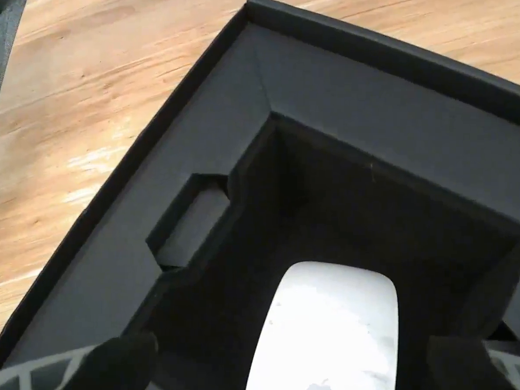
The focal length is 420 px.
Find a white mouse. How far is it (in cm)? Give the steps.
Position in the image: (323, 371)
Opposite edges: (253, 356), (395, 383)
Size in pixels = √((395 − 253)² + (383 − 356)²) = 145 px
Real size ≈ 5.7 cm
Distance = focal length × real size ÷ size in pixels = 420 × 5.7 ÷ 145 = 16.5 cm
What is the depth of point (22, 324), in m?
0.171
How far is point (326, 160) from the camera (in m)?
0.190
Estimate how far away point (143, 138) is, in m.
0.189
